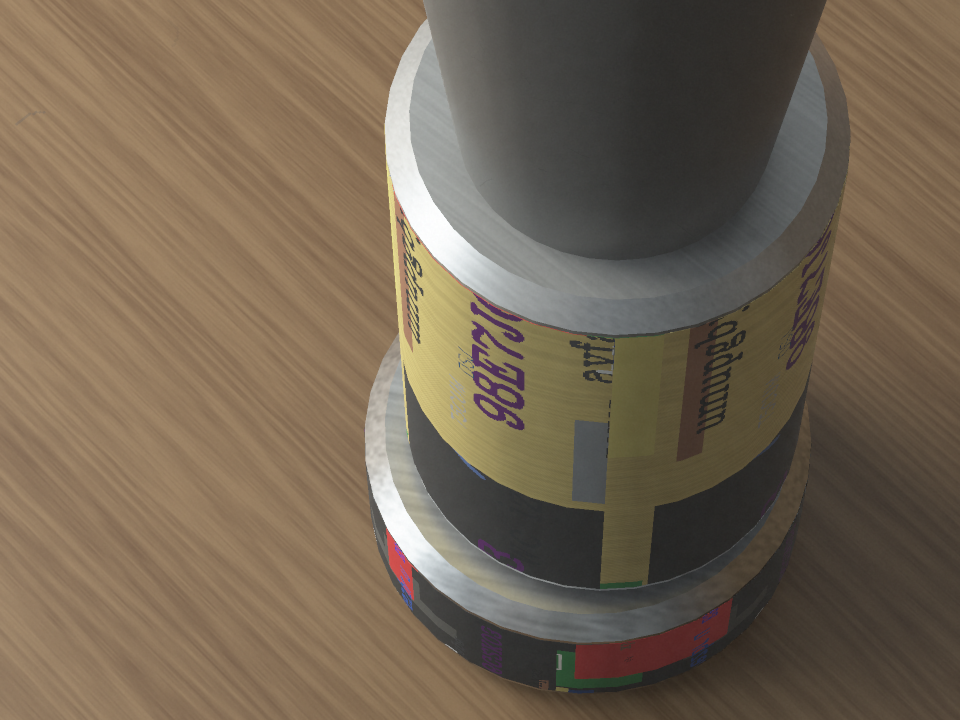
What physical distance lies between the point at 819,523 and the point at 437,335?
0.448 feet

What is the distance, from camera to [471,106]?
0.449 meters

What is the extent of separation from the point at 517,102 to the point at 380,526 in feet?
0.564

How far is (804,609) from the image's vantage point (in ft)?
1.990

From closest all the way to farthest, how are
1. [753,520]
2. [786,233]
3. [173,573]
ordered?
1. [786,233]
2. [753,520]
3. [173,573]

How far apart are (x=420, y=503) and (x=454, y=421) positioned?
53mm

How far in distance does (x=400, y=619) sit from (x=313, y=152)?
0.108m

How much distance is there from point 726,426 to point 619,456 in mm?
19

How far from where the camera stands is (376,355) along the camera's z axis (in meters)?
0.633

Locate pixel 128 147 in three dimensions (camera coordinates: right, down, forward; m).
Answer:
(-0.074, -0.045, 0.656)

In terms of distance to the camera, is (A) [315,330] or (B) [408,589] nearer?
(B) [408,589]

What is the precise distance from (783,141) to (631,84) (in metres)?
0.072

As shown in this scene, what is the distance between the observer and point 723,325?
48.1 cm

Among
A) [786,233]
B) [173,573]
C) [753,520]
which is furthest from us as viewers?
[173,573]

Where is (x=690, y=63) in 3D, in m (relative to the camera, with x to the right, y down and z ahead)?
(0.028, -0.040, 0.415)

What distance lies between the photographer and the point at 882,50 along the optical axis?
0.665m

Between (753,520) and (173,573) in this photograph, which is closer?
(753,520)

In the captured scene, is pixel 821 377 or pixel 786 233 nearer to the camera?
pixel 786 233

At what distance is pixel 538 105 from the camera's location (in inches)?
17.00

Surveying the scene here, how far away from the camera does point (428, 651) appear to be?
604 mm

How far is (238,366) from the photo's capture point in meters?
0.632

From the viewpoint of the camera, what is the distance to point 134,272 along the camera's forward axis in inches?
25.28

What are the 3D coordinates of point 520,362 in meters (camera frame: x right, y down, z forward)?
(0.006, 0.000, 0.492)
